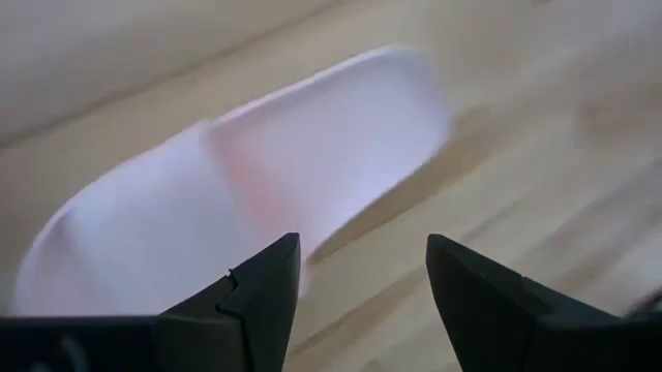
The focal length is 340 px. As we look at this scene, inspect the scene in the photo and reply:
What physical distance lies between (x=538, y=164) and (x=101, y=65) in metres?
0.308

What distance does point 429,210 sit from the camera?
0.806 ft

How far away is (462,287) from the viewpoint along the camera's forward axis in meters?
0.082

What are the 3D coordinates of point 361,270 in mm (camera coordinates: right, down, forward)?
(19, 57, 235)

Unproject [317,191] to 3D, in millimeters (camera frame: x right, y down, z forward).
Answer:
(-10, 1, 191)

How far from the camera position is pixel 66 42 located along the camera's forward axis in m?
0.163

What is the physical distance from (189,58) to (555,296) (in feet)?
0.629

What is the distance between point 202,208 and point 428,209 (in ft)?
0.515

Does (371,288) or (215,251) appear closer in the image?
(215,251)

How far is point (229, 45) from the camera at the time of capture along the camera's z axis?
0.611ft

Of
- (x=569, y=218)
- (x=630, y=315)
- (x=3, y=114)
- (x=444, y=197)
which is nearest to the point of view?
(x=3, y=114)

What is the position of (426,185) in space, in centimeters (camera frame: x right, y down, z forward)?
(6.7, -0.3, 24.1)

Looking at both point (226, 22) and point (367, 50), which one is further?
point (367, 50)

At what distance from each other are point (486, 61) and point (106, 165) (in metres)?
0.254

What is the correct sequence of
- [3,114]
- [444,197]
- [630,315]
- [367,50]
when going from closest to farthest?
[3,114] < [367,50] < [444,197] < [630,315]

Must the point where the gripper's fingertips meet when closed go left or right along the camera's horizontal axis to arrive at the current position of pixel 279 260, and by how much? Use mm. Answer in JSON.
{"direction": "left", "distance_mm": 23}

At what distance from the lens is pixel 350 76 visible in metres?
0.185

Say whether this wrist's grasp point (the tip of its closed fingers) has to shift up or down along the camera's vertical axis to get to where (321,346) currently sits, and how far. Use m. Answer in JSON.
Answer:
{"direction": "down", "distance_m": 0.091}

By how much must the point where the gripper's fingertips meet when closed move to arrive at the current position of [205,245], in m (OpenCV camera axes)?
(-0.073, 0.008, 0.054)

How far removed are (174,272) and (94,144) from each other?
8.1cm

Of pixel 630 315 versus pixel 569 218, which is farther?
pixel 630 315

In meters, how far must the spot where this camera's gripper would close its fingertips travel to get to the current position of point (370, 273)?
0.135

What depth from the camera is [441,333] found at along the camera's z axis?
0.879 feet

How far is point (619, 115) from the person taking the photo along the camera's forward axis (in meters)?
0.296

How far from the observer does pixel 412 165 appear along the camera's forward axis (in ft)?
0.666

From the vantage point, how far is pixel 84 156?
0.565 ft

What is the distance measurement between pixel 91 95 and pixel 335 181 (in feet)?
0.441
